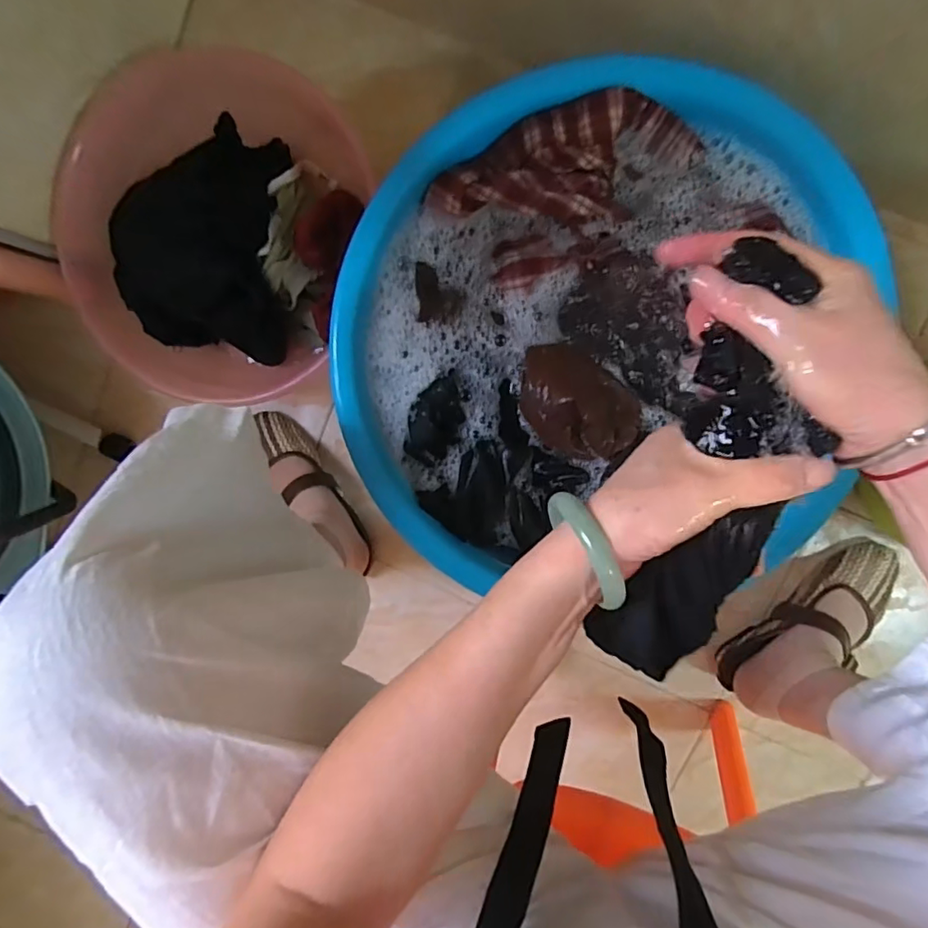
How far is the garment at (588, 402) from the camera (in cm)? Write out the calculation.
Edges: (519, 407), (641, 407)
Actual size ≈ 11.6 cm
Size in the image = 641 − 519 = 122 px
Focal length ≈ 550 px
Distance from the camera = focal length × actual size ÷ size in the image = 550 × 11.6 ÷ 122 = 52.3 cm
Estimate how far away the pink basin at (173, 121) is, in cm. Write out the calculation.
Edges: (218, 47), (218, 404)
Actual size ≈ 41.7 cm
Size in the image = 404 − 47 = 357 px
Distance from the camera = focal length × actual size ÷ size in the image = 550 × 41.7 ÷ 357 = 64.2 cm
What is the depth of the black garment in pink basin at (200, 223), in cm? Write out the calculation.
Edges: (222, 112), (222, 344)
Actual size ≈ 27.4 cm
Size in the image = 344 − 112 = 232 px
Distance from the camera = focal length × actual size ÷ size in the image = 550 × 27.4 ÷ 232 = 65.0 cm
